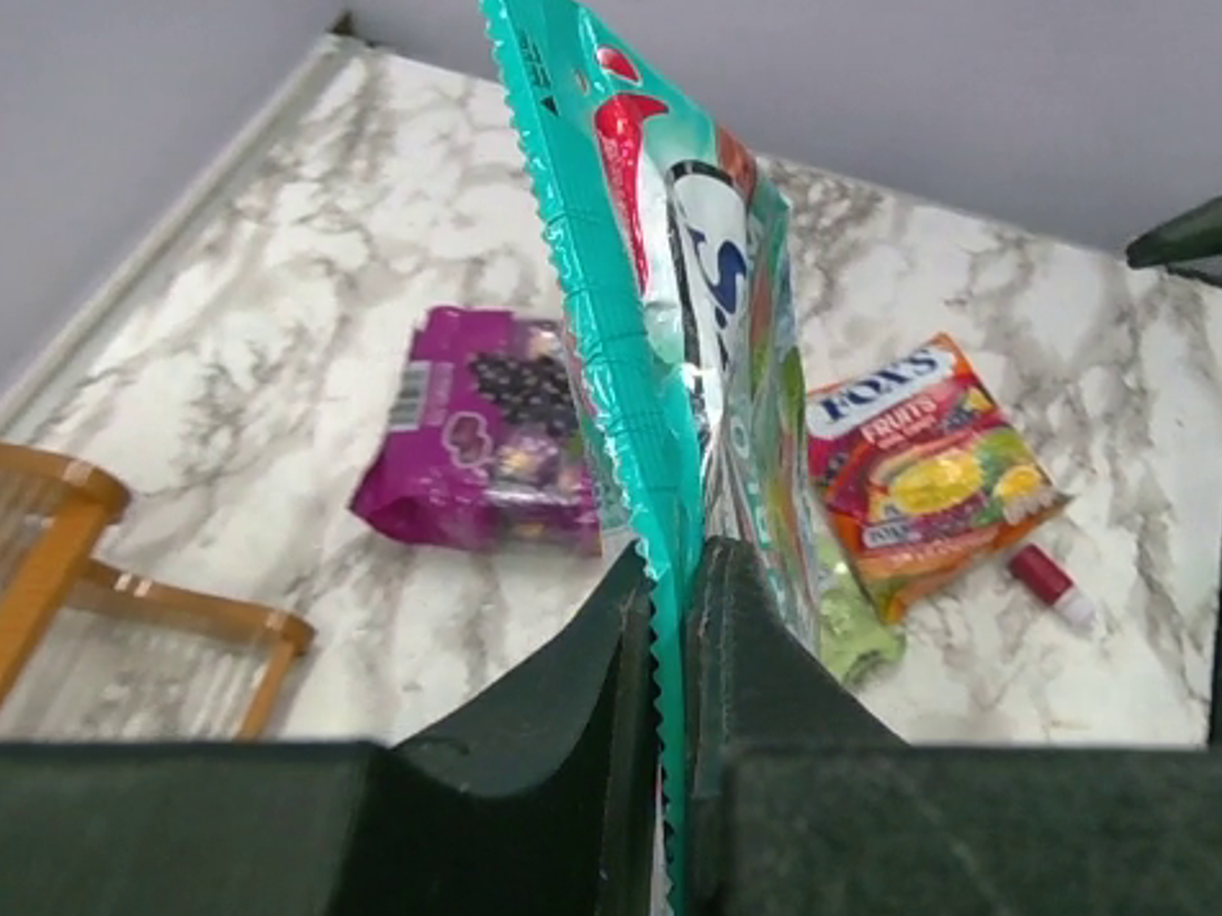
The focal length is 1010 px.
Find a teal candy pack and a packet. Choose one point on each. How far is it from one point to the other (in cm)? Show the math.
Teal candy pack: at (665, 225), depth ~ 13.9 cm
Packet: at (927, 477), depth ~ 57.3 cm
Offset in the image plane ~ 12.9 cm
Depth offset = 57.3 - 13.9 = 43.4 cm
Total distance = sqrt(offset in the image plane**2 + depth offset**2) = sqrt(12.9**2 + 43.4**2) = 45.3 cm
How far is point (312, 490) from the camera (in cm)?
59.3
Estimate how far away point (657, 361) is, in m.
0.133
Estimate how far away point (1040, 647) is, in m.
0.571
